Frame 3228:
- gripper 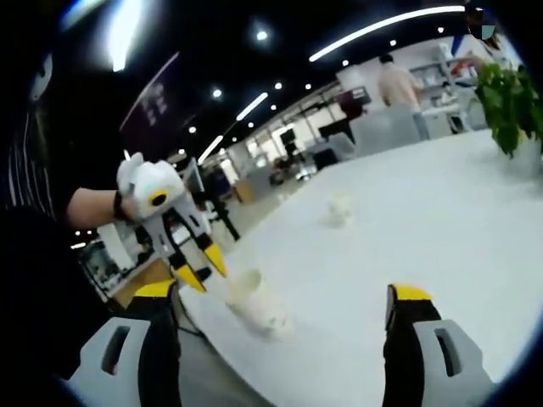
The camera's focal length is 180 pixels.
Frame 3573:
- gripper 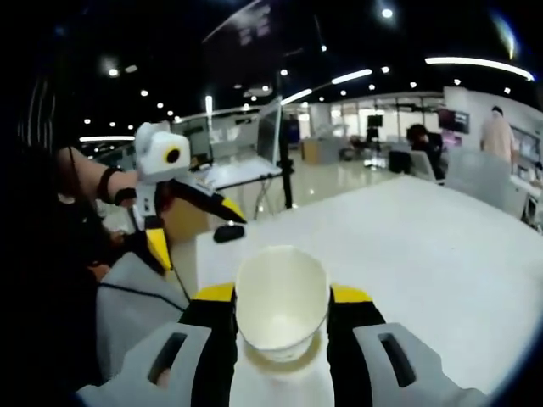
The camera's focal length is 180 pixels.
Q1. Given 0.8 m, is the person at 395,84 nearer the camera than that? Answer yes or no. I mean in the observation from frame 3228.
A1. No

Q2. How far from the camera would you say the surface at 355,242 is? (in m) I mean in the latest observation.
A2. 0.42 m

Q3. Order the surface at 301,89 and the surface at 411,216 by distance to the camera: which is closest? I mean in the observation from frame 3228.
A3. The surface at 411,216

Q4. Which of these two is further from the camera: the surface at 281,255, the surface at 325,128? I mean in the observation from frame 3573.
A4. The surface at 325,128

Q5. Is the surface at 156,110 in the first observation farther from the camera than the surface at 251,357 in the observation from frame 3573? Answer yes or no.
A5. Yes

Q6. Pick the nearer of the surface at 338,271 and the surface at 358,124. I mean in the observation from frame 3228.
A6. The surface at 338,271

